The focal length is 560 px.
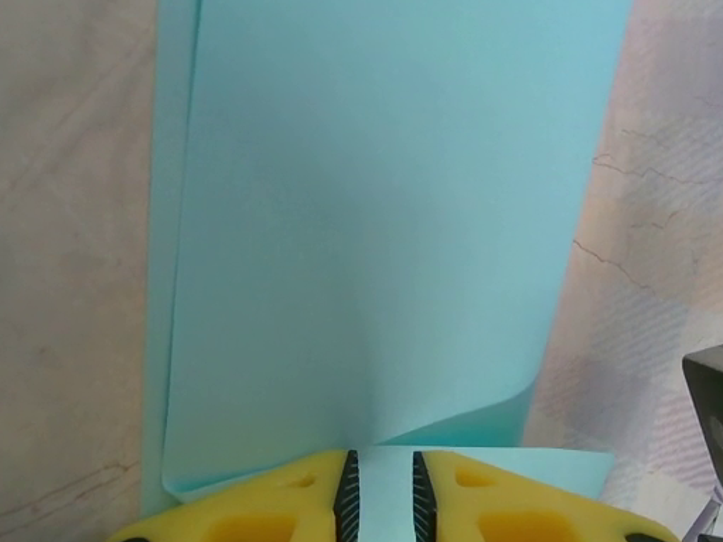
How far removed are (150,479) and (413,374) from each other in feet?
0.167

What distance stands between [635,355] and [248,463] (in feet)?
0.538

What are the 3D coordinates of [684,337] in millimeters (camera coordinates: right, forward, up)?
(145, 243, -30)

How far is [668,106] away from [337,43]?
0.416 feet

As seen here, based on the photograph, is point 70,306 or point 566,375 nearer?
point 70,306

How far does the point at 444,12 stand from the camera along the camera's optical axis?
86 mm

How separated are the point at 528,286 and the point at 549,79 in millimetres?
45

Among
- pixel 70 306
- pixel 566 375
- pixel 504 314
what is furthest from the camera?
pixel 566 375

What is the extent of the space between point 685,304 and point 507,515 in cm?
20.2

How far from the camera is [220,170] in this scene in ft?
0.217

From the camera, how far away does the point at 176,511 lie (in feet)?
0.227

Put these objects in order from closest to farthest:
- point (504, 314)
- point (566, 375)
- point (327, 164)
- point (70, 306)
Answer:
point (70, 306)
point (327, 164)
point (504, 314)
point (566, 375)

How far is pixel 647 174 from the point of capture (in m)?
0.159

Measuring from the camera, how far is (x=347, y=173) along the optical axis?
81 mm

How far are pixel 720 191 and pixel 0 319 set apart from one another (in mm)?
253

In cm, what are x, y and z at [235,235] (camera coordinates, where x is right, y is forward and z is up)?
(-1.6, 7.0, 0.4)

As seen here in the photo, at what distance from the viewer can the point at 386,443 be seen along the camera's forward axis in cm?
10.4

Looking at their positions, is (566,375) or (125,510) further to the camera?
(566,375)

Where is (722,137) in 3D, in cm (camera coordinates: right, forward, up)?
(13.8, 20.6, 5.1)

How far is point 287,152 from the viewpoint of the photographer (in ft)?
0.239

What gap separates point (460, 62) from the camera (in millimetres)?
92

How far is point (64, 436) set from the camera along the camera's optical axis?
6.0 cm
